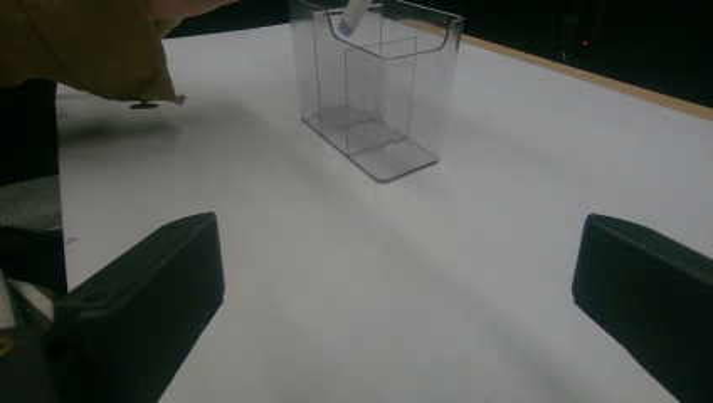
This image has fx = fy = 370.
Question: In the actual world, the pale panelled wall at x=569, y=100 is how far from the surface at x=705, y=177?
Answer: I can't tell, because I don't see any pale panelled wall.

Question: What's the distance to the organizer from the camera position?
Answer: The camera is separated from the organizer by 212 millimetres.

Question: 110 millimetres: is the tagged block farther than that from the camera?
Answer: I don't see any tagged block in this image.

